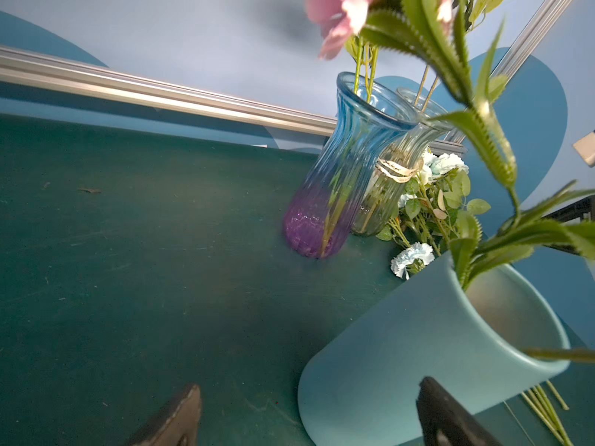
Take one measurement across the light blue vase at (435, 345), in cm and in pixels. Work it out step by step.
True span ~ 21.1 cm
Edge pixels: (299, 412), (540, 295)
Span in the image = sqrt((540 - 299)**2 + (412 - 295)**2) = 268 px
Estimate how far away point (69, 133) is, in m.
0.370
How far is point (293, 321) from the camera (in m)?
0.311
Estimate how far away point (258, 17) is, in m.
0.396
